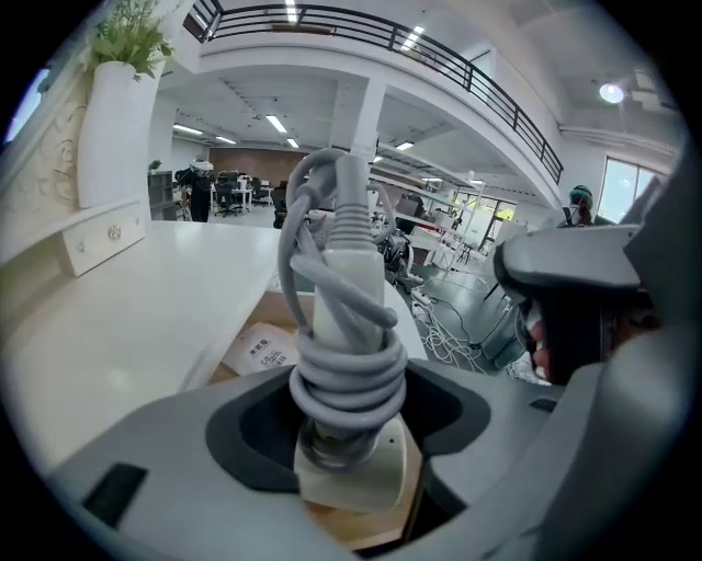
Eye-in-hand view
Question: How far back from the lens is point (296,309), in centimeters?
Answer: 9.5 centimeters

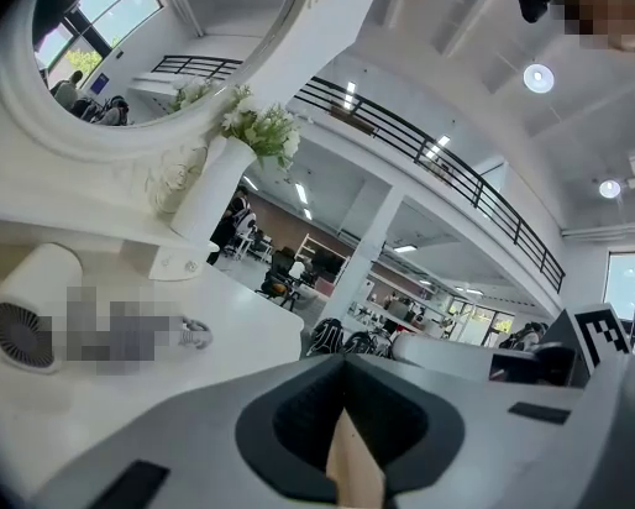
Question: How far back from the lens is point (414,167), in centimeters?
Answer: 226.5 centimeters

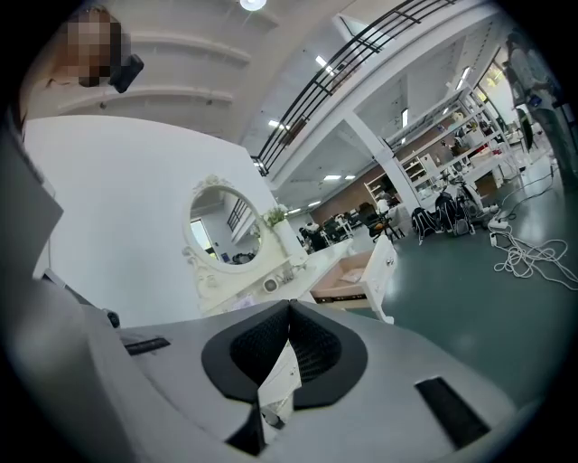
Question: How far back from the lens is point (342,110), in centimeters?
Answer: 184.9 centimeters

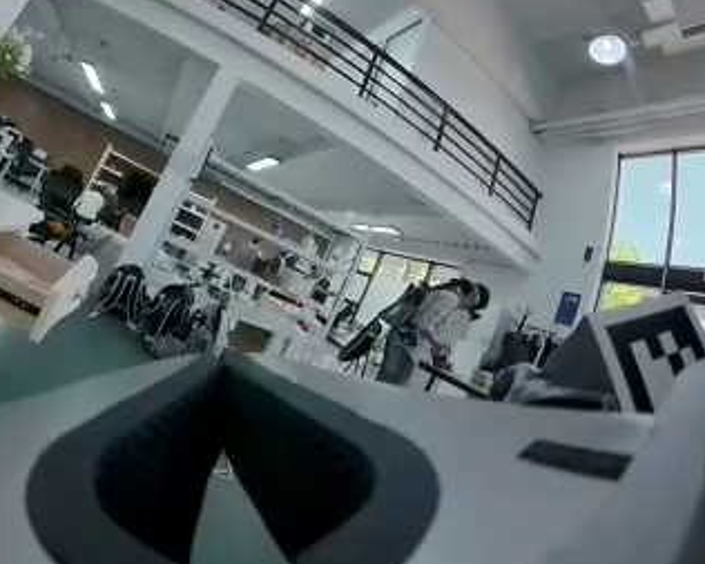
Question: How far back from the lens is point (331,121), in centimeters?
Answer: 307.2 centimeters

